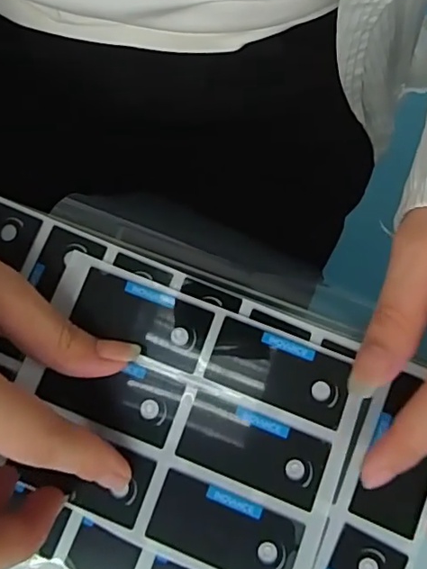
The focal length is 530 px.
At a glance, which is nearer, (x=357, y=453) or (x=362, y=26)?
(x=357, y=453)

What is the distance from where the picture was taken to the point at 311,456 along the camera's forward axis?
0.761 ft

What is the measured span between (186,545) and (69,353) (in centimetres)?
9.2

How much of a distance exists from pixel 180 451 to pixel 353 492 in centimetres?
7.3

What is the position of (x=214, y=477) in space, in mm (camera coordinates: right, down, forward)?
(2, 77, 236)

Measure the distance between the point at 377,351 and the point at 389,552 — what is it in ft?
0.27

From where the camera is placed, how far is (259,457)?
23.6 centimetres

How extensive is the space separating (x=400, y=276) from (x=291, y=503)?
0.10 meters

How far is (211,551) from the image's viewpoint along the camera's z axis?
0.24m

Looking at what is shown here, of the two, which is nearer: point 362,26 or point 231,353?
point 231,353

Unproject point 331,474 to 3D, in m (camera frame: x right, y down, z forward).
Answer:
(0.049, 0.075, 0.231)

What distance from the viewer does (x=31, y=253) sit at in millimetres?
249

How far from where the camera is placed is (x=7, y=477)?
0.777 feet

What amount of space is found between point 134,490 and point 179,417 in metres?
0.03

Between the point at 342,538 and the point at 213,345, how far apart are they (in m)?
0.09

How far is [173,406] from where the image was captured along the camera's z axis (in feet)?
0.79

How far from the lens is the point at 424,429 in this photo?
0.20m

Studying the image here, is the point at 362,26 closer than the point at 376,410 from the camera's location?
No

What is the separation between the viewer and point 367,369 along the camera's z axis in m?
0.21

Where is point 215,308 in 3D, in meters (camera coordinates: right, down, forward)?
(0.002, 0.009, 0.239)

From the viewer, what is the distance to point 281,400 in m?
0.23
